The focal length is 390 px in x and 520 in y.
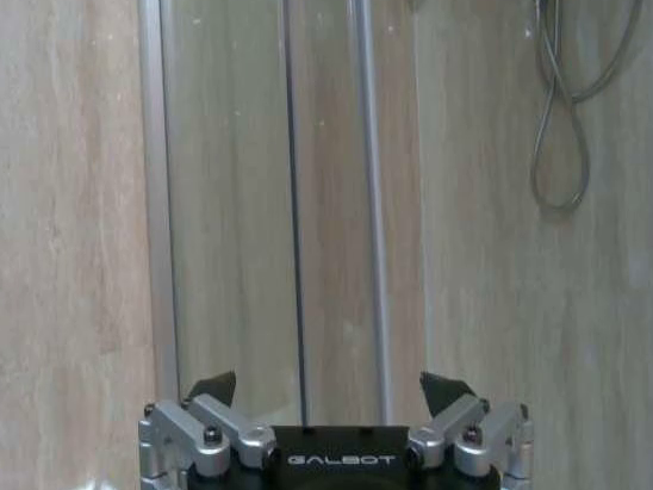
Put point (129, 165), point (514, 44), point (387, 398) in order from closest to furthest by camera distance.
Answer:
point (387, 398) → point (129, 165) → point (514, 44)

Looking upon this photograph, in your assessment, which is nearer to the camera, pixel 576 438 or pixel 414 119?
pixel 576 438

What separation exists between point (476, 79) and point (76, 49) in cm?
98.1

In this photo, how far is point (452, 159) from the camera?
117.6 centimetres

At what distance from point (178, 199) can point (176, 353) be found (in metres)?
0.204

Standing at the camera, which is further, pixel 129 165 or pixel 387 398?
pixel 129 165

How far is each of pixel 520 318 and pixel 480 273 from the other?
13.6 centimetres

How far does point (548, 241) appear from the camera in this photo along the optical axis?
99.9 cm

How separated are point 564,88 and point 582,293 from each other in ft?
1.230

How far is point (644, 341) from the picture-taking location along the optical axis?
87.1 centimetres

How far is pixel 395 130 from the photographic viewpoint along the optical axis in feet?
3.884

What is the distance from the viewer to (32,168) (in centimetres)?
57.4

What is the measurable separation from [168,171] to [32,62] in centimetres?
22.8

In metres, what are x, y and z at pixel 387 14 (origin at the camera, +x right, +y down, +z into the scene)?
(0.182, -0.516, 1.180)

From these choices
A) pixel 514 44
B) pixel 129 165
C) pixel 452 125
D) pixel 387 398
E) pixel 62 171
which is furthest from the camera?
pixel 452 125

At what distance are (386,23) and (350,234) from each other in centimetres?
92.8

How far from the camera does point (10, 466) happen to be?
545 millimetres

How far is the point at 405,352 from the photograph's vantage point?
1166 mm

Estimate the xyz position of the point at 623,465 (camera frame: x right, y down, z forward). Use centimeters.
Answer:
(67.2, 37.5, 89.6)

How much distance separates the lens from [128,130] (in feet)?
2.187

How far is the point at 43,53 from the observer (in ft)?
1.926

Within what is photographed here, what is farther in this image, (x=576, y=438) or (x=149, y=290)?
(x=576, y=438)

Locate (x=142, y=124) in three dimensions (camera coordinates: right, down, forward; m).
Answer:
(-0.330, -0.162, 0.682)
